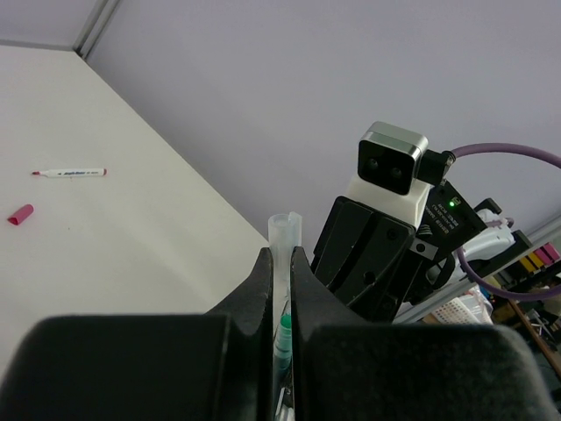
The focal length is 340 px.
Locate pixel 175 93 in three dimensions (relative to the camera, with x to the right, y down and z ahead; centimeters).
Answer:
(-26.0, -28.1, 81.1)

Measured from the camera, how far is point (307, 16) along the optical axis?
69.3 cm

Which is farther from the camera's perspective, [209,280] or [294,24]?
[294,24]

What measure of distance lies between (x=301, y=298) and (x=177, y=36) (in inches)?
32.56

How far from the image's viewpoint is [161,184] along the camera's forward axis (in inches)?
26.32

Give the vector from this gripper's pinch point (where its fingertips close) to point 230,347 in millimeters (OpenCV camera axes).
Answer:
(-5, -3, -109)

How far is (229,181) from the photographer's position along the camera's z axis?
862 millimetres

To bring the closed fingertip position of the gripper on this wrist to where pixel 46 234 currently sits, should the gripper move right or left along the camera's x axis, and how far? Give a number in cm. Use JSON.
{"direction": "left", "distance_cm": 30.1}

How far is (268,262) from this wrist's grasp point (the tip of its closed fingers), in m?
0.027

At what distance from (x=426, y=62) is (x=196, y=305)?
0.624m

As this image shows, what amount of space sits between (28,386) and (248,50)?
2.629 ft

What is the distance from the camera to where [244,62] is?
75.3 centimetres

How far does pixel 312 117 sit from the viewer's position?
763 millimetres

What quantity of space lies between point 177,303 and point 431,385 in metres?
0.525

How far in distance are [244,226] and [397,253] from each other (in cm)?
59.1

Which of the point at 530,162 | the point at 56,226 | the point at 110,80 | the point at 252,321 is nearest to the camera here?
the point at 252,321

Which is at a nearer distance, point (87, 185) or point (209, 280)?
point (87, 185)

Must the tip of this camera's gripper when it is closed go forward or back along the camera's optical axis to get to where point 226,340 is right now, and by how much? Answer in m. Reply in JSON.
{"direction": "back", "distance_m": 0.112}

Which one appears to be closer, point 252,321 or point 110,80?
point 252,321

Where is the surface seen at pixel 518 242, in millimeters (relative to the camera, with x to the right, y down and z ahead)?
(335, 44, 489)

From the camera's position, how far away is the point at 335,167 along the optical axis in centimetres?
79.3

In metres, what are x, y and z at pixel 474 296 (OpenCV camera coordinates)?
(0.594, 0.264, 1.072)

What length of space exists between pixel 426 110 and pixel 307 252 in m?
0.432

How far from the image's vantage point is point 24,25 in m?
0.646

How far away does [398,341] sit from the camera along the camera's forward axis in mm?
33

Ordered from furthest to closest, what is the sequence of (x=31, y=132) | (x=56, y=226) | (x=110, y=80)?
(x=110, y=80) → (x=31, y=132) → (x=56, y=226)

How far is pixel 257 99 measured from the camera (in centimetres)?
77.5
